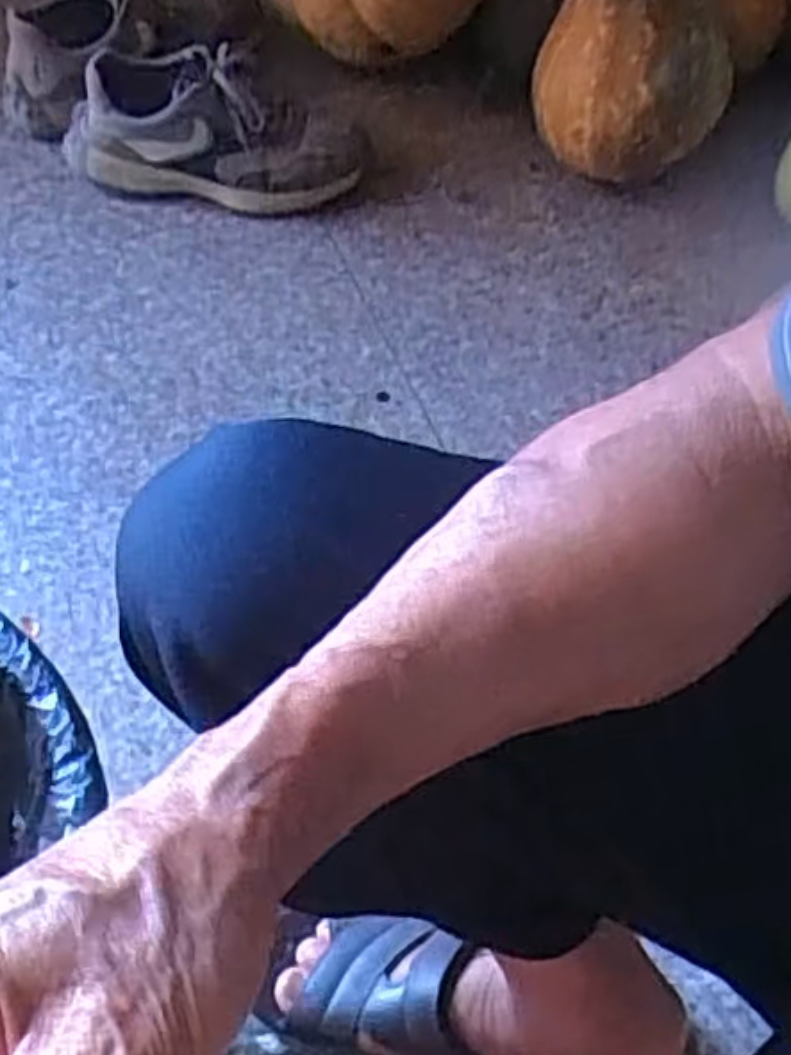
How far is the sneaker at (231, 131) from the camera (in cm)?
97.7
